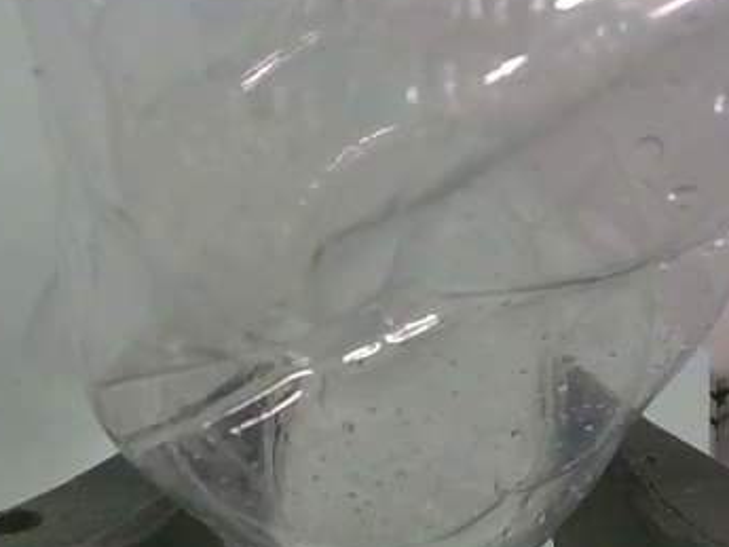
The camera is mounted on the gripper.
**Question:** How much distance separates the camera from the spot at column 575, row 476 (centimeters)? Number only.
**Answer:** 10.8

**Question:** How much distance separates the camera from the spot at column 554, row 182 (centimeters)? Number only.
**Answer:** 38.0

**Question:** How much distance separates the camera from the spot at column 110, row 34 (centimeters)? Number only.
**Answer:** 35.7

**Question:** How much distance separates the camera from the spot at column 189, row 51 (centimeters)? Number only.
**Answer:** 36.1

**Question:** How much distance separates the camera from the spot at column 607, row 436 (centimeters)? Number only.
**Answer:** 10.1

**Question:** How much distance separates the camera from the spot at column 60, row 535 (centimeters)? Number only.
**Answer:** 7.3

